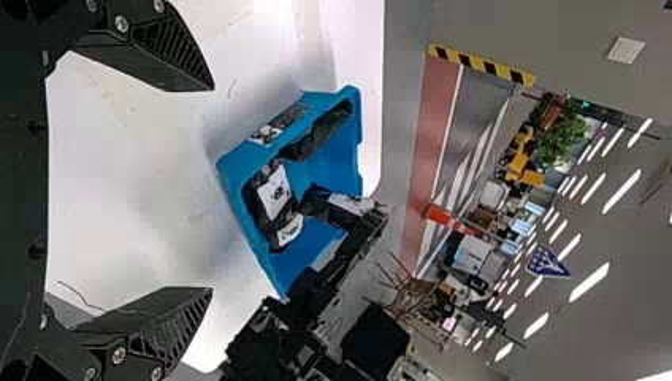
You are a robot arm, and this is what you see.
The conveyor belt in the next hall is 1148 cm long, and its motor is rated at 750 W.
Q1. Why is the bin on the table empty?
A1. It isn't empty; it has dark and white packages in it.

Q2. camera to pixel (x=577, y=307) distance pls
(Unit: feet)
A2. Around 16.4 feet.

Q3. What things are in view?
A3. A bin holding dark and white packages, black robot grippers, a white table, a plant, chairs and ceiling lights.

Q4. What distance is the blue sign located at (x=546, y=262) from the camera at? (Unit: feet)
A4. I'd say 13.6 feet.

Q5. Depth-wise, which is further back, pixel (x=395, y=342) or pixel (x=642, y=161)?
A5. Pixel (x=642, y=161) is farther.

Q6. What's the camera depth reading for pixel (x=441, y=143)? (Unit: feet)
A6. 13.2 feet.

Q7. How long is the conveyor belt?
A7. 1148 cm

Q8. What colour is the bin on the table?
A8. Bright blue

